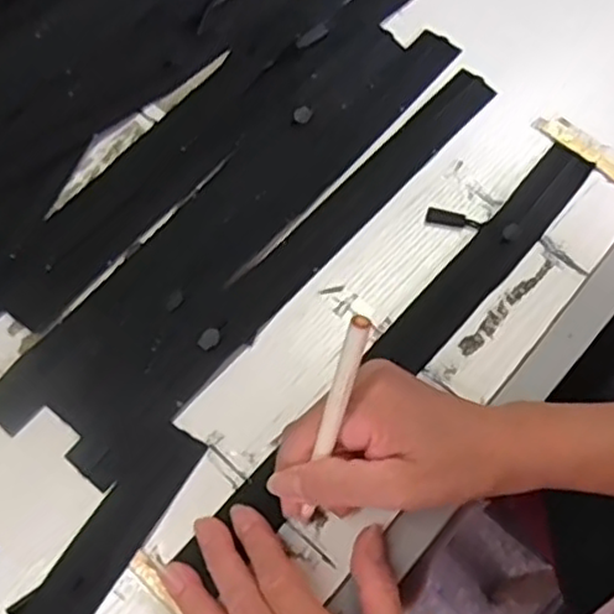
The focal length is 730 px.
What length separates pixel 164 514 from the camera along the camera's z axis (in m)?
0.39

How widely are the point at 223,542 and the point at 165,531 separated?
0.04m

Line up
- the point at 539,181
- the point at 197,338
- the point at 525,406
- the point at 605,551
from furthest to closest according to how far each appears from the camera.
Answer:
the point at 605,551 → the point at 539,181 → the point at 197,338 → the point at 525,406

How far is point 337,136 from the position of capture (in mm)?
472

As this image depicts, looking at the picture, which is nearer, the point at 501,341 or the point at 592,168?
the point at 501,341

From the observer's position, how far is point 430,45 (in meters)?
0.51

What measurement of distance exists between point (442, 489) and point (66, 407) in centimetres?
21.0

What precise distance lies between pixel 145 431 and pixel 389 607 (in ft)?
0.52

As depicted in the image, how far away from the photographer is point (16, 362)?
416 mm

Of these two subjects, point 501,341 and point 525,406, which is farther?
point 501,341

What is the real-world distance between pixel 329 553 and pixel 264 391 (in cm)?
9.5

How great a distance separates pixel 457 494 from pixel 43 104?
335mm

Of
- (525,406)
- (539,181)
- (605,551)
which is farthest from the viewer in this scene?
(605,551)

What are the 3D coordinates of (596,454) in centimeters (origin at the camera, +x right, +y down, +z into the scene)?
(14.1, 7.2, 35.7)

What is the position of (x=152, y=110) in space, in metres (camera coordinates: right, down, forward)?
(-0.102, -0.130, 0.483)

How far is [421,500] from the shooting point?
1.108 feet

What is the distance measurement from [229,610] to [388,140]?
300mm

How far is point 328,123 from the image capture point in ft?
1.56

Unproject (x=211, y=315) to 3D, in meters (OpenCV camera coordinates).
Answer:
(-0.055, 0.005, 0.418)

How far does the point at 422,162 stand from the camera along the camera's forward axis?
47.6 cm

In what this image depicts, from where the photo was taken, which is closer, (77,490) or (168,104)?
(77,490)

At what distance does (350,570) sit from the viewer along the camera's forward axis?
1.219 ft

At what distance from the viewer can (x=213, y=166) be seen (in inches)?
18.25
